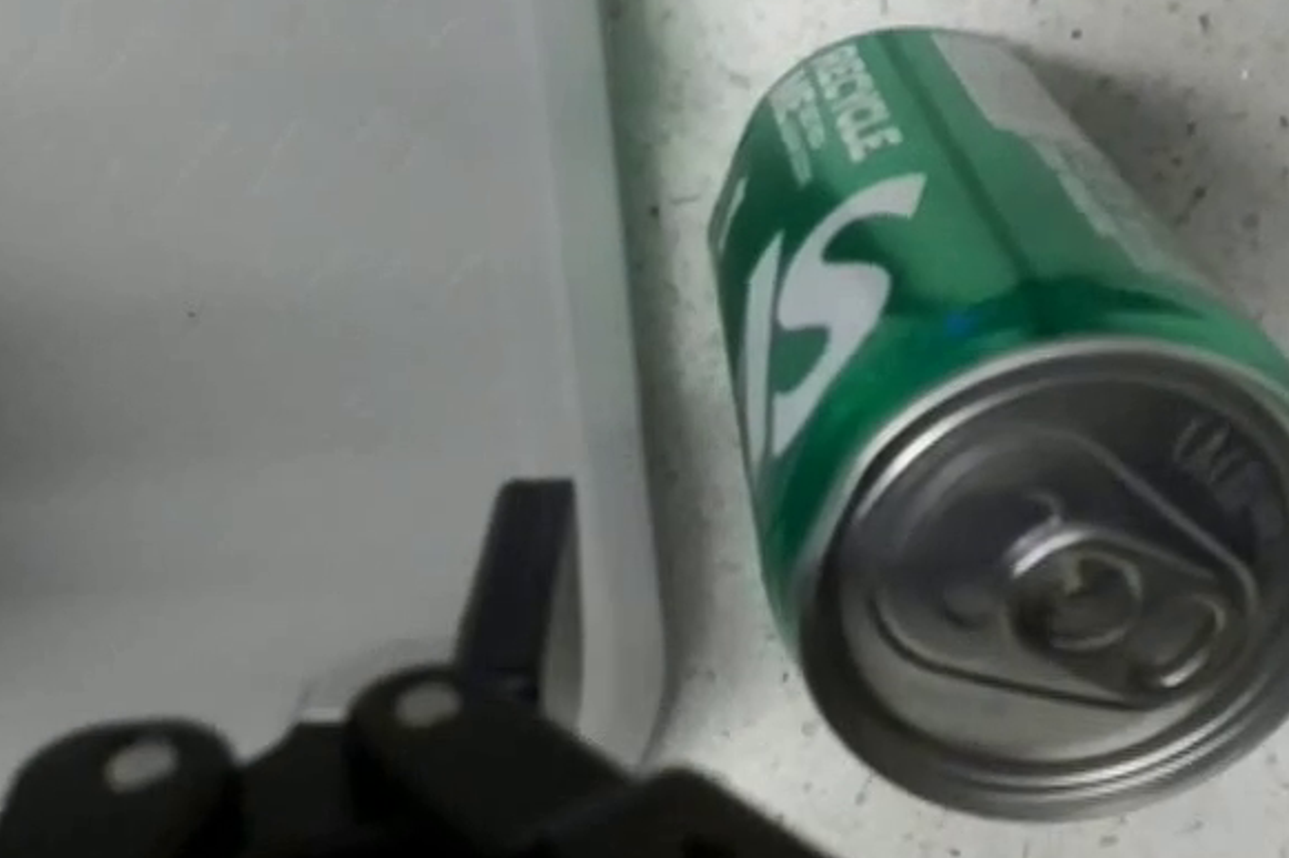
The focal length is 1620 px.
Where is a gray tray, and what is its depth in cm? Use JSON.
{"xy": [160, 65], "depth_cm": 22.8}
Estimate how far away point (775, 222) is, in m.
0.19
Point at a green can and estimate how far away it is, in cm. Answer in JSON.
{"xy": [1015, 440], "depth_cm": 14.4}
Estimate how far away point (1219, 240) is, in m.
0.25
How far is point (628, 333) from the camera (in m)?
0.24
